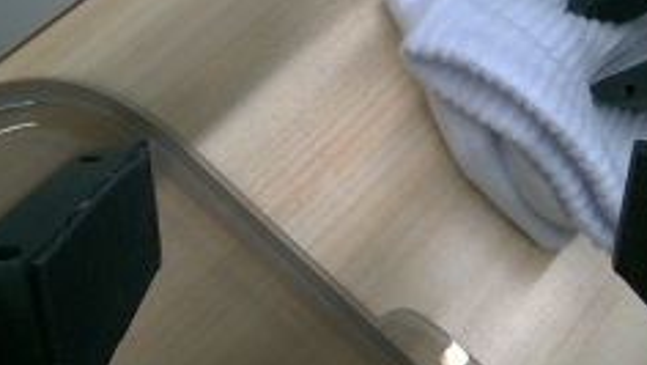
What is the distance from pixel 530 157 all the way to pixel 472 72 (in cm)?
2.3

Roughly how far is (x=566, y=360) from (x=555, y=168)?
46 mm

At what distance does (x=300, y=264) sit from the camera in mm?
133

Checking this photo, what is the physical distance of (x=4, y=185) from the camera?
0.126 meters

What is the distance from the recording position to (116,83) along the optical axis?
13.7 centimetres

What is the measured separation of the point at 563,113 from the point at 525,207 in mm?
26

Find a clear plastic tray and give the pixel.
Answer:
(220, 185)

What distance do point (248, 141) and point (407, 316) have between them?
0.054 m

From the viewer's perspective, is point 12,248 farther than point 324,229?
No

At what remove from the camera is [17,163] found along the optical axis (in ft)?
0.418

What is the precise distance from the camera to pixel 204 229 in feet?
0.432

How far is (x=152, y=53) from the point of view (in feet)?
0.460

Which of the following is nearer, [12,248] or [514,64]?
[12,248]

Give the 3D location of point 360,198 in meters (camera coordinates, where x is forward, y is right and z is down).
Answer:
(0.140, 0.009, 0.004)

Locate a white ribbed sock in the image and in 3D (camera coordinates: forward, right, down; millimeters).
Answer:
(494,50), at (126, 37, -28)

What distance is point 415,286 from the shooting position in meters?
0.136

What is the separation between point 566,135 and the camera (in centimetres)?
12.3

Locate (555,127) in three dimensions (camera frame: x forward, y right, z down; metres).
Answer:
(0.123, 0.049, -0.012)
